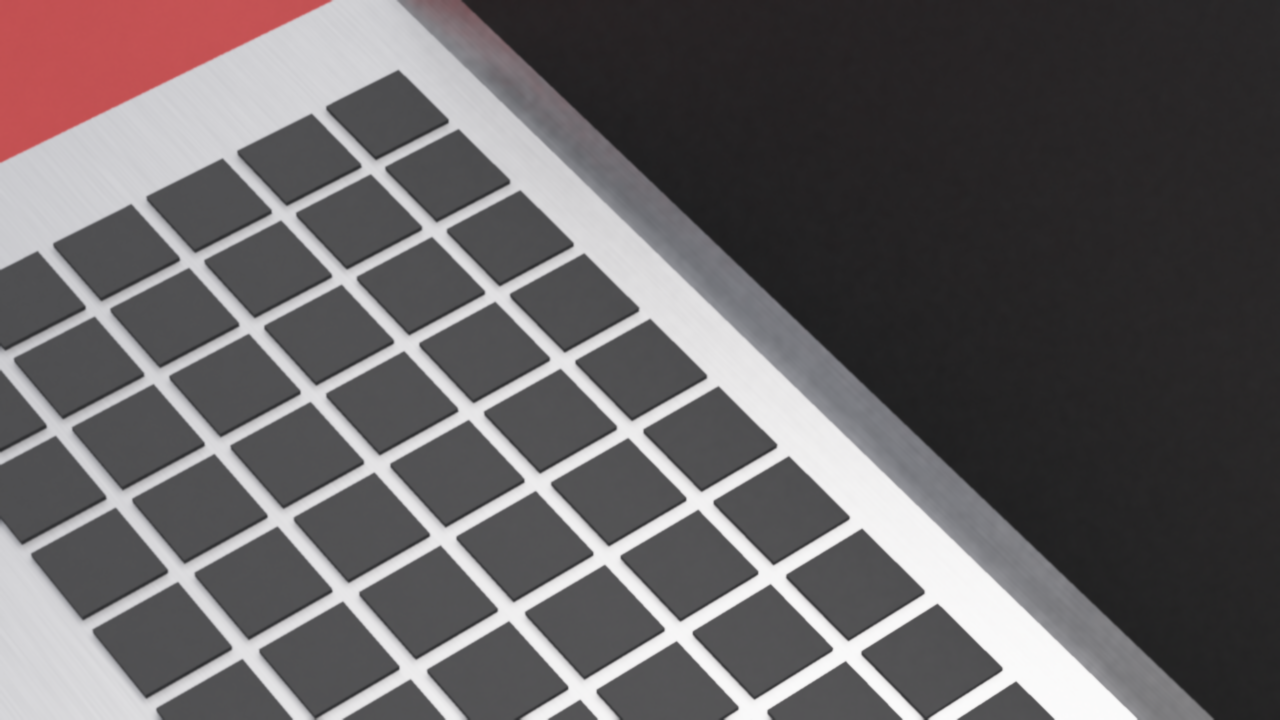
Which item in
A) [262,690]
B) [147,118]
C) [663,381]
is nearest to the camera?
[262,690]

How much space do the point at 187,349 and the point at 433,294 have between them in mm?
43

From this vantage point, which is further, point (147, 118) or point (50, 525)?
point (147, 118)

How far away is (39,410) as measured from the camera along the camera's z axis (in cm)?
57.9

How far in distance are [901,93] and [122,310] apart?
0.455 ft

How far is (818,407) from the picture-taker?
0.580m

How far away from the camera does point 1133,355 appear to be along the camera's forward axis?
536 millimetres

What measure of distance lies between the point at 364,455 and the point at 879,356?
0.087 m

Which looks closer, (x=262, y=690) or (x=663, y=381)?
(x=262, y=690)

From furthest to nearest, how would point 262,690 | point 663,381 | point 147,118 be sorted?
point 147,118
point 663,381
point 262,690

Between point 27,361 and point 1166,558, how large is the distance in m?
0.194

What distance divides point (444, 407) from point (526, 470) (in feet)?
0.062

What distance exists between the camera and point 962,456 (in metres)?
0.560

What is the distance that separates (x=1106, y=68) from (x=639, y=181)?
101mm

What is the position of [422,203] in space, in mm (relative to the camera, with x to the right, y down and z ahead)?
(-38, -28, 610)

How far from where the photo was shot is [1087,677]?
54.5 cm

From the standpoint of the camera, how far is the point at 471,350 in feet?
1.926

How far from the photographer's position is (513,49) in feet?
2.049

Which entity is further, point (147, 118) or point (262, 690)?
point (147, 118)

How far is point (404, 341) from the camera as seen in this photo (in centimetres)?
59.0

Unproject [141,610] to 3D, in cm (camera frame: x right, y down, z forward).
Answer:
(-7.9, 4.0, 55.0)

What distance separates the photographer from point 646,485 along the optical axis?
568 mm

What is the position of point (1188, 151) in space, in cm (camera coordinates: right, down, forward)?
(8.4, -3.2, 52.7)
